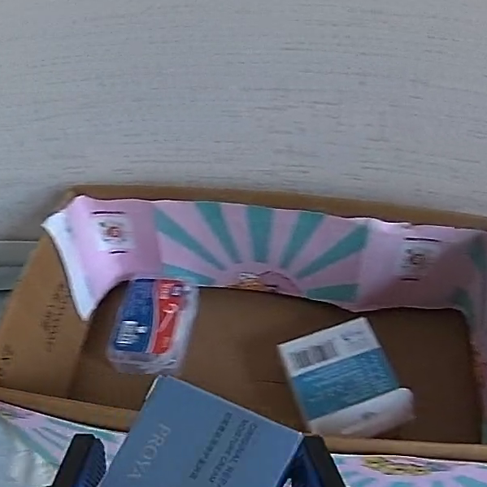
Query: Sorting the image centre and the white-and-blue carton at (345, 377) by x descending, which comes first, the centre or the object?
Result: the object
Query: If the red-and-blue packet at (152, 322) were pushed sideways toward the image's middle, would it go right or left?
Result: right
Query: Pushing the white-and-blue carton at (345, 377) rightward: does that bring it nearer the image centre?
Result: no
